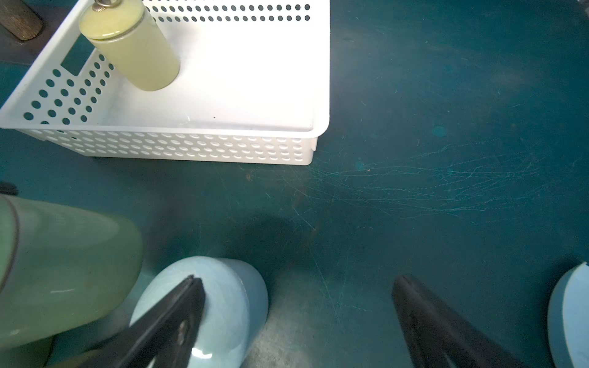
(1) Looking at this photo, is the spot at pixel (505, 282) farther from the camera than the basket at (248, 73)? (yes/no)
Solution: no
